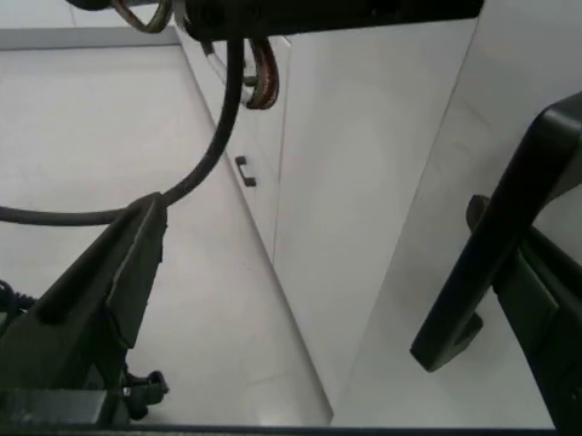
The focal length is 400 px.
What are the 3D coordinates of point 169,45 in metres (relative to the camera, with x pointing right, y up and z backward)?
(-0.583, 0.827, -1.871)

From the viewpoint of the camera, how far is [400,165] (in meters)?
0.308

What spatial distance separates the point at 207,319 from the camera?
0.816m

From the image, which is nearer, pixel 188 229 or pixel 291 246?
pixel 291 246

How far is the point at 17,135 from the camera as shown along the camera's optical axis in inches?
50.12

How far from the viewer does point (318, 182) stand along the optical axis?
47.0 cm

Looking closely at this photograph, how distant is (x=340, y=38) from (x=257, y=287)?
2.036 ft

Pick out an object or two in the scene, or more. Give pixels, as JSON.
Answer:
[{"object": "black door handle", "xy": [532, 206]}]

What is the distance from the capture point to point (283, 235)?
636 mm

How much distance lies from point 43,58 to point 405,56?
1952mm

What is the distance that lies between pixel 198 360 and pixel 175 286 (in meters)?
0.190

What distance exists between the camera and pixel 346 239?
418mm

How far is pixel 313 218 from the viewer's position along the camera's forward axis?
0.498 metres

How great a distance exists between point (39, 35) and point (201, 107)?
842mm

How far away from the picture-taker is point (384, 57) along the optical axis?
30.7 cm

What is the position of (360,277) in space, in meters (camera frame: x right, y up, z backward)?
(0.070, -0.060, -0.399)

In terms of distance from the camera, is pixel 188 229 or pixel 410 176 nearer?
pixel 410 176
